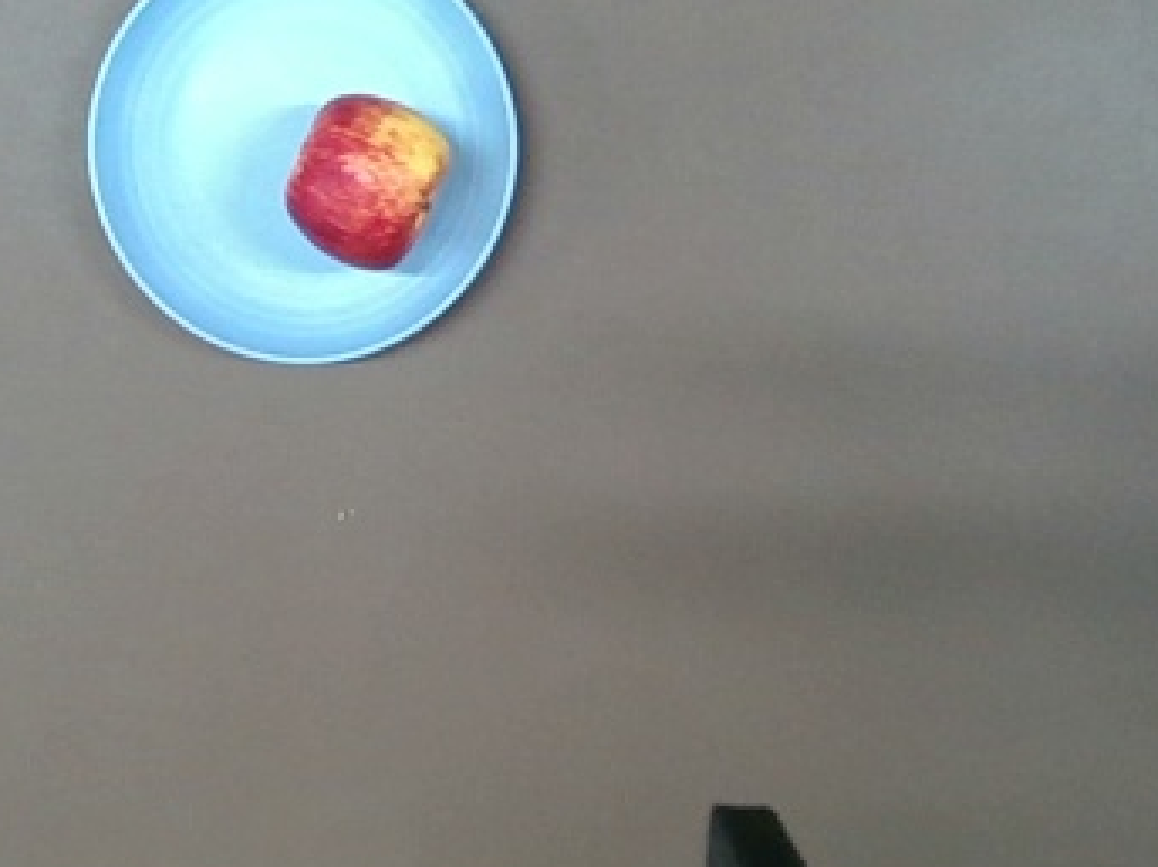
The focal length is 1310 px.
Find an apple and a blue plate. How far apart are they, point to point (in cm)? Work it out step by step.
Apple: at (369, 170), depth ≈ 55.4 cm
Blue plate: at (278, 18), depth ≈ 61.4 cm
Difference in the image plane ≈ 9.3 cm
Depth difference = 61.4 - 55.4 = 6.0 cm
Straight-line distance = sqrt(difference in the image plane^2 + depth difference^2) = sqrt(9.3^2 + 6.0^2) = 11.1 cm
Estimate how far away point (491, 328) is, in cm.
63.5
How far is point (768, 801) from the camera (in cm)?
66.2
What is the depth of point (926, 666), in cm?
64.7
